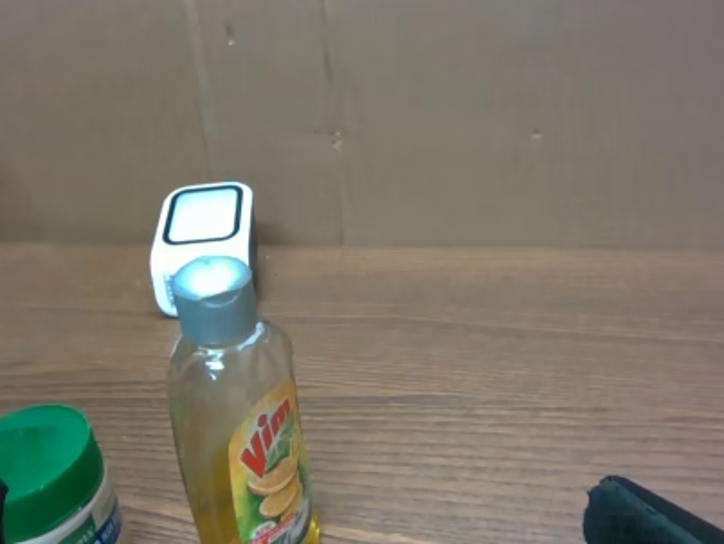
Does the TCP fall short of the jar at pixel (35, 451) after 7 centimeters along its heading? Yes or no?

Yes

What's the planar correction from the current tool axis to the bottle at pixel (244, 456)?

Left by 2.6 centimeters, then down by 8.5 centimeters

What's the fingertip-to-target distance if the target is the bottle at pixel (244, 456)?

About 14.2 centimeters

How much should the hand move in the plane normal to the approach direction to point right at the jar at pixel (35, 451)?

Left by 12.0 centimeters, then down by 9.8 centimeters

